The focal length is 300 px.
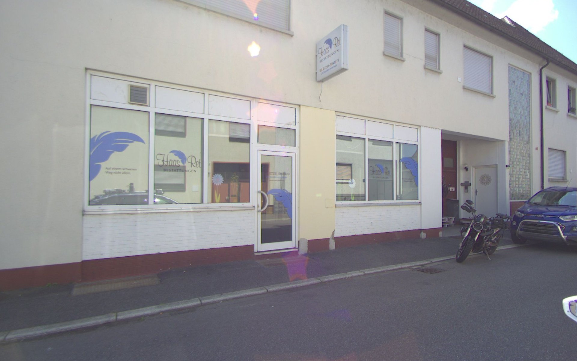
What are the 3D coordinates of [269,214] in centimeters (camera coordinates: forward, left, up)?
(1184, 87, -120)

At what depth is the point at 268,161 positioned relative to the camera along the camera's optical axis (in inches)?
482

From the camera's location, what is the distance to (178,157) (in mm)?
5566

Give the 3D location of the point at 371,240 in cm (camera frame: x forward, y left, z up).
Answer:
(799, -218, -151)

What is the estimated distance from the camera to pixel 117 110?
16.7 feet

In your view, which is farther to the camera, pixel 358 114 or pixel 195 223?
pixel 358 114

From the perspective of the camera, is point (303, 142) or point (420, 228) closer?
point (303, 142)

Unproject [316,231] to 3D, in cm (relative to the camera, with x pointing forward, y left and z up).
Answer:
(703, -61, -111)

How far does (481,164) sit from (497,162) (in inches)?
24.6

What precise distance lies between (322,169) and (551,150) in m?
13.4

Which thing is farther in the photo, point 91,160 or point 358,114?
point 358,114

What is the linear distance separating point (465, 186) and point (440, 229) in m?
3.15

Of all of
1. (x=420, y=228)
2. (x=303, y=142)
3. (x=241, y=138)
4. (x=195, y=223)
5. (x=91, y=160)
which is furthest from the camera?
(x=420, y=228)

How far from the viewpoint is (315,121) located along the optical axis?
708cm

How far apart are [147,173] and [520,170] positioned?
14.0 m

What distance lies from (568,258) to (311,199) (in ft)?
19.2

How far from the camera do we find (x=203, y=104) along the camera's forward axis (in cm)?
581

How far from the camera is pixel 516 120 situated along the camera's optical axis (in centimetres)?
1226

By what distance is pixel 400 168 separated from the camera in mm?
8827

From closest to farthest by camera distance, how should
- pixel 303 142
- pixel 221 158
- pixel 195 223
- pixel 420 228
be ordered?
pixel 195 223
pixel 303 142
pixel 420 228
pixel 221 158

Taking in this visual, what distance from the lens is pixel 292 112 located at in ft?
22.6

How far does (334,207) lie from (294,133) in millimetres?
2024

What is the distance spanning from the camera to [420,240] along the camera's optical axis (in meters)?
8.39
